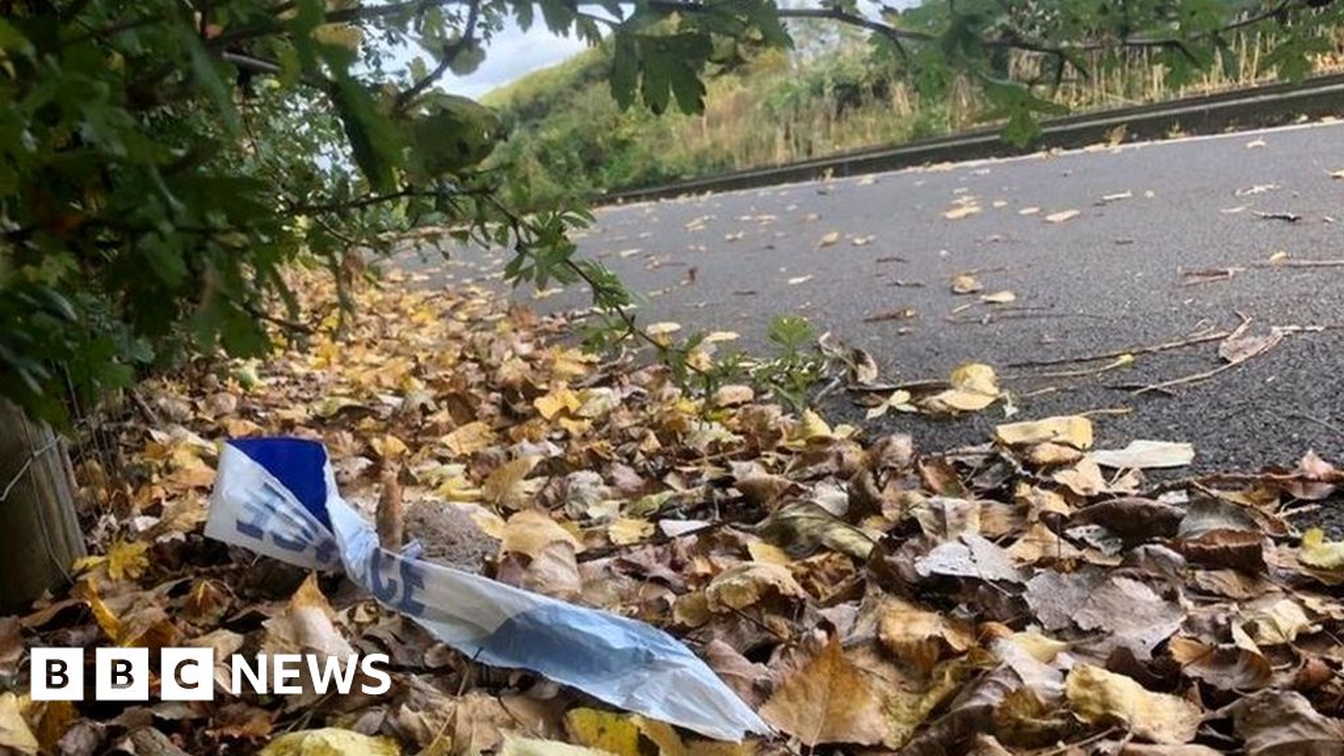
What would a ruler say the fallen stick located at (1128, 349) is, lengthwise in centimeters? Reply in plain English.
End to end, the fallen stick located at (1128, 349) spans about 21.6 cm.

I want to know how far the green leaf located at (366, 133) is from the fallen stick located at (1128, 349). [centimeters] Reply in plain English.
Between the green leaf located at (366, 133) and the fallen stick located at (1128, 349), the distance is 112.9 cm.

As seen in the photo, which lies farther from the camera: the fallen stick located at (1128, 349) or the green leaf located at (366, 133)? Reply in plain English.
Of the two, the fallen stick located at (1128, 349) and the green leaf located at (366, 133), the farther is the fallen stick.

